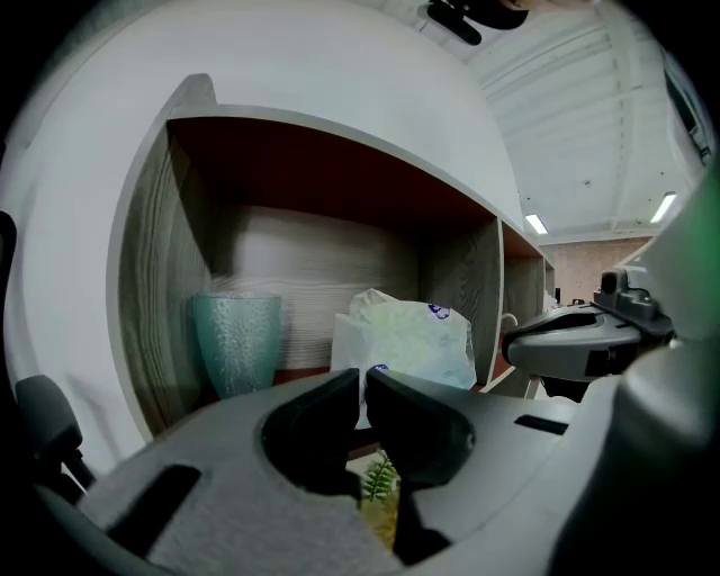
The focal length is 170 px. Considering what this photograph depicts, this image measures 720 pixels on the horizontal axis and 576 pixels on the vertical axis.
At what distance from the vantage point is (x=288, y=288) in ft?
0.641

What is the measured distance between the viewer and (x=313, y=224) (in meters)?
0.205

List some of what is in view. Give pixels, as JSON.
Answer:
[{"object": "pack", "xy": [411, 336]}, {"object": "teal glass", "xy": [236, 342]}]

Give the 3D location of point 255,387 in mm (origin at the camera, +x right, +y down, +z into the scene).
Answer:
(-97, 93, 130)

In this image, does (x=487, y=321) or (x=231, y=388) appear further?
(x=487, y=321)

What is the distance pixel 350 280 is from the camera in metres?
0.228

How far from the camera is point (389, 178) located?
0.123 meters

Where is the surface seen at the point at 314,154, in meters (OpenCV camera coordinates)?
(-0.031, -0.091, 0.097)

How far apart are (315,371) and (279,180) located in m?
0.214

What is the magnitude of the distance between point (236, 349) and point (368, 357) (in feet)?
0.337

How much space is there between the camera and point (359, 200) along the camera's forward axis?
0.167m

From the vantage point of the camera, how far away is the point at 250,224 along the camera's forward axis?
0.173 meters

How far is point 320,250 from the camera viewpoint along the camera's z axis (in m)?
0.210

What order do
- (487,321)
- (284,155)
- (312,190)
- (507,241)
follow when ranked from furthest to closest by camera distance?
(507,241) → (487,321) → (312,190) → (284,155)

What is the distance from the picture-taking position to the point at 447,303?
0.741 ft

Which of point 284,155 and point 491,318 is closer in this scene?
point 284,155

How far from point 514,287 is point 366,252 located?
414 mm

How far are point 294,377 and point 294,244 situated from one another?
15.9 cm
